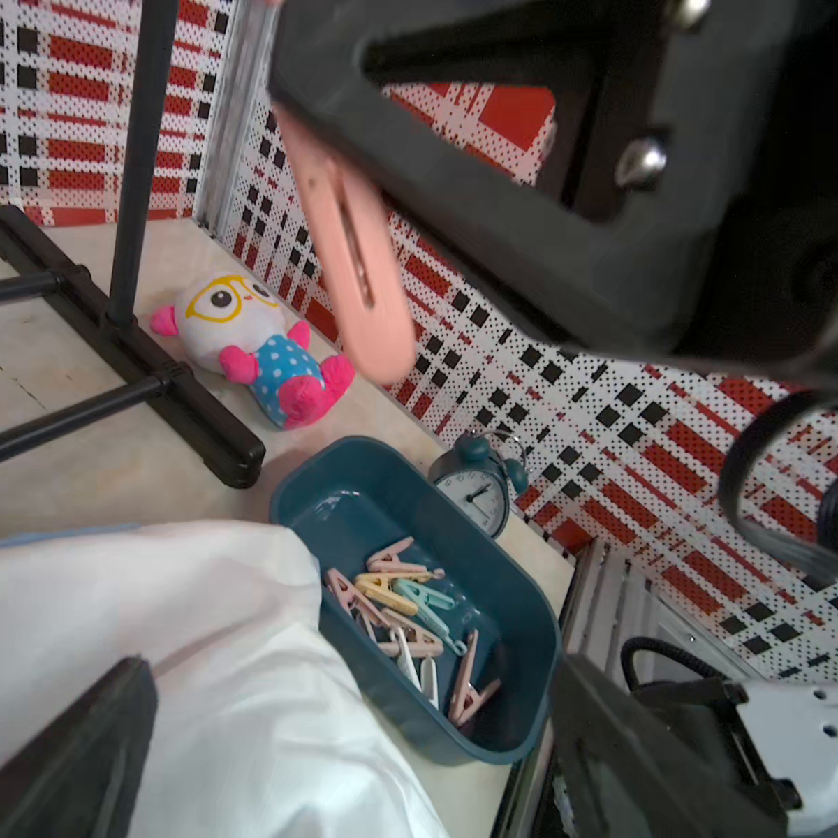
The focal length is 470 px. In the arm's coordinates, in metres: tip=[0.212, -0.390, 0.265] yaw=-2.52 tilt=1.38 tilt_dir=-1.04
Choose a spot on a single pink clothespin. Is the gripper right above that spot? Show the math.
Single pink clothespin: pixel (355, 275)
Spot straight below the gripper: (230, 811)
Error right in the image ≈ -0.024 m (measured parallel to the ground, though from here the point appears right of the landing spot)
Error up in the image ≈ 0.043 m
Image right, in the arm's axes = (cos(yaw), sin(yaw)) = (cos(-2.52), sin(-2.52)) = (-0.813, -0.582)
Image up, in the arm's axes = (-sin(yaw), cos(yaw)) = (0.582, -0.813)
Move = error right · image right + error up · image up = -0.024 · (-0.813, -0.582) + 0.043 · (0.582, -0.813) = (0.045, -0.021) m
New position = tip + move = (0.212, -0.390) + (0.045, -0.021) = (0.257, -0.411) m
Length of the move = √(0.045² + (-0.021)²) = 0.050 m
Lined up (within 0.02 m)? 0.050 ≥ 0.02, so no
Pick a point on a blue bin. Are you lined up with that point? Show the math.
Blue bin: pixel (325, 492)
Spot straight below the gripper: (230, 811)
Error right in the image ≈ 0.073 m
Error up in the image ≈ 0.261 m
Image right, in the arm's axes = (cos(yaw), sin(yaw)) = (cos(-2.52), sin(-2.52)) = (-0.813, -0.582)
Image up, in the arm's axes = (-sin(yaw), cos(yaw)) = (0.582, -0.813)
Move = error right · image right + error up · image up = 0.073 · (-0.813, -0.582) + 0.261 · (0.582, -0.813) = (0.093, -0.255) m
New position = tip + move = (0.212, -0.390) + (0.093, -0.255) = (0.305, -0.645) m
Length of the move = √(0.093² + (-0.255)²) = 0.271 m
Lined up (within 0.02 m)? 0.271 ≥ 0.02, so no
